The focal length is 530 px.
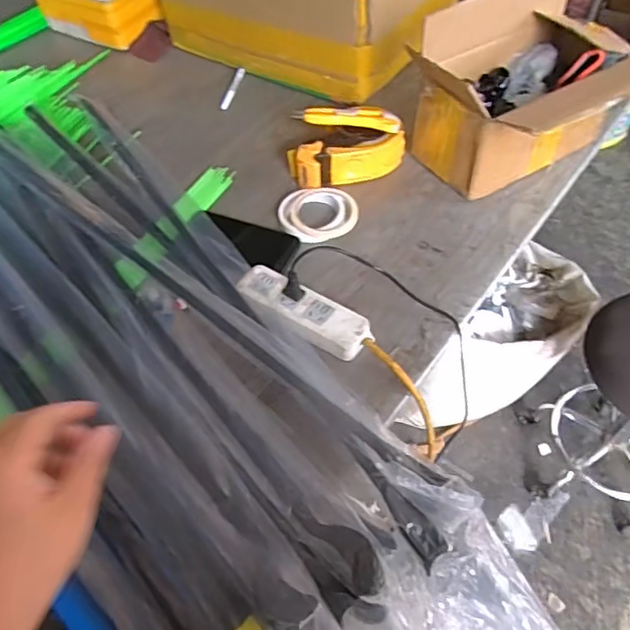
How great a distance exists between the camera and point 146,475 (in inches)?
19.99

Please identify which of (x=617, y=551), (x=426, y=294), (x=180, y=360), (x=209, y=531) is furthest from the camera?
(x=617, y=551)

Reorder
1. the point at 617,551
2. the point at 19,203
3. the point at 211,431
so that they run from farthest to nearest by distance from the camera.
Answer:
the point at 617,551 → the point at 19,203 → the point at 211,431

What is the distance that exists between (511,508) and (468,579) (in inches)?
31.13

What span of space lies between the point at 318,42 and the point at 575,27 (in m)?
0.378

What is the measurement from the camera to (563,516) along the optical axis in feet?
4.015

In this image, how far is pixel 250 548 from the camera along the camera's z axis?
444 millimetres

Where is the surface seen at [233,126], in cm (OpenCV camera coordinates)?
(-13.8, -31.7, 89.9)

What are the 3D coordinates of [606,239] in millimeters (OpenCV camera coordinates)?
(908, -236, 1660)

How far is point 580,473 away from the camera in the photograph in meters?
1.181

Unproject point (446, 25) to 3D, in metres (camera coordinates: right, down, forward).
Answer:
(0.169, -0.372, 0.684)

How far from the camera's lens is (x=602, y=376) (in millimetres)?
936

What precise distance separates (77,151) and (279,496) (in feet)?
2.164

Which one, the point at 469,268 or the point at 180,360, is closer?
the point at 180,360

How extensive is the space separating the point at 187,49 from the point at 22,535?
102.7 cm

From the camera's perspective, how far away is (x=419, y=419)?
4.461 feet

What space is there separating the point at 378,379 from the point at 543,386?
93.2 cm

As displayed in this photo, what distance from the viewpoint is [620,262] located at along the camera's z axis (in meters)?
1.590

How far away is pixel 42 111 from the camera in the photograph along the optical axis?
0.906m

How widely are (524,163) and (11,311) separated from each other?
0.690 metres

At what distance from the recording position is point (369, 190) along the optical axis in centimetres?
77.9

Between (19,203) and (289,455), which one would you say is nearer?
(289,455)

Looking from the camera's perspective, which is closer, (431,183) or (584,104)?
(584,104)
